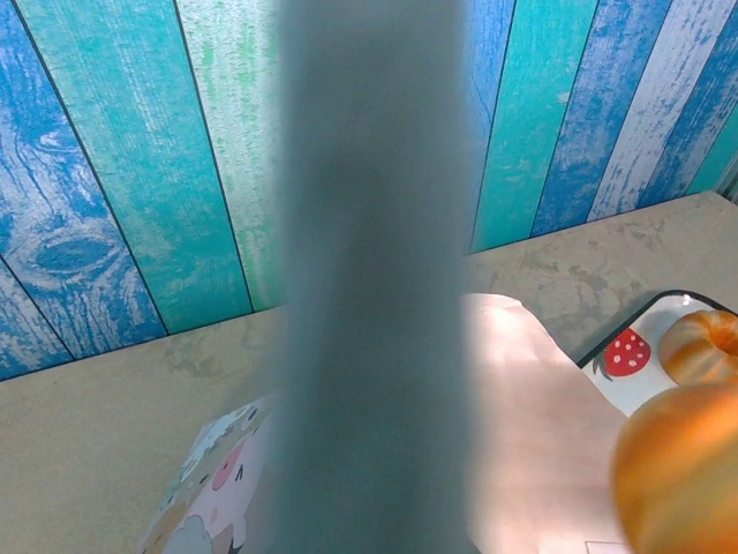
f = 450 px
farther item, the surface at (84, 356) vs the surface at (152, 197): surface at (84, 356)
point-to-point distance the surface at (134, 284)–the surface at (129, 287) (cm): 0.6
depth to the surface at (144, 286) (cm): 45.1
